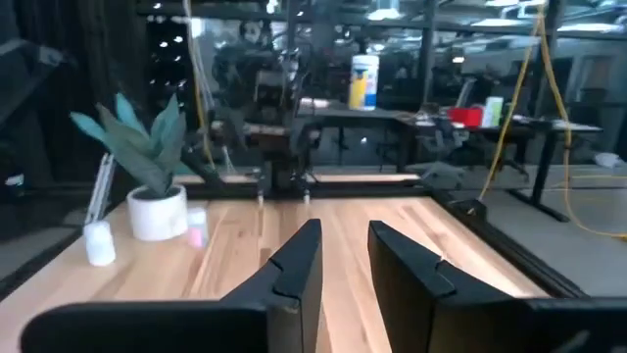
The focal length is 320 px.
Which lies at the greater depth: the white pot or the white bottle seen at x=96, y=230?
1) the white bottle 2) the white pot
Answer: 2)
Need the white bottle seen at x=96, y=230's length.
1) 7 cm 2) 5 cm
Answer: 1)
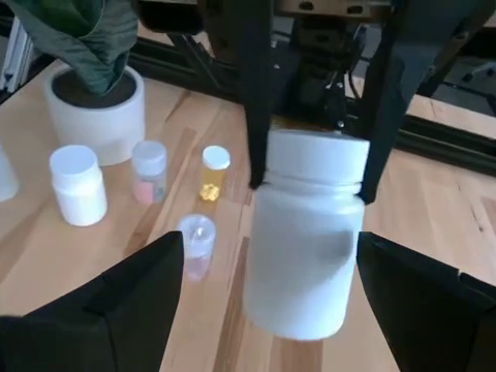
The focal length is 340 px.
Which lies at the greater depth: the white pot or the white ribbed cap seen at x=314, y=156?
1) the white pot 2) the white ribbed cap
Answer: 1)
Need the white ribbed cap seen at x=314, y=156's length. No need to be exact.
Answer: 3 cm.
